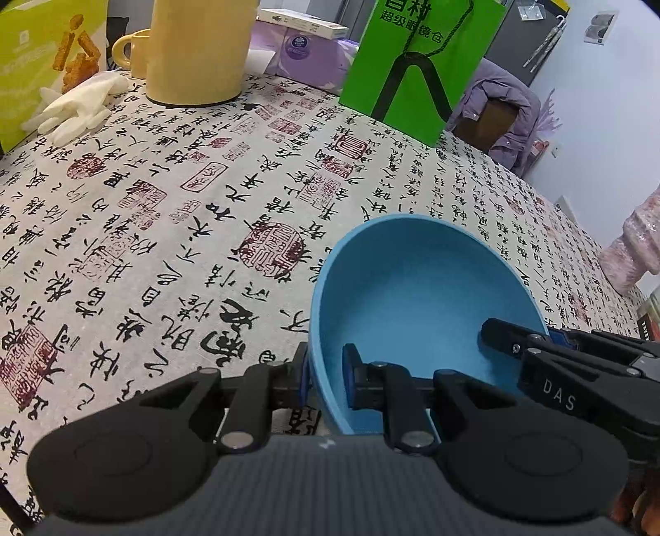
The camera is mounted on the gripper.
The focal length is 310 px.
Measured from the camera, point (589, 296) sits behind point (406, 269) by 18.2 cm.
The actual distance between point (232, 118) and the blue bowl at pixel (417, 297) is close to 30.6 cm.
Comparing how far point (477, 156) and point (478, 325) are from the camera, the farther is point (477, 156).
Seen from the camera, the blue bowl at pixel (417, 297) lies at a depth of 19.1 cm.
The camera sees point (264, 250) at a depth of 22.6 cm.
Along the camera's viewing axis, point (361, 164) is 34.5 cm out.
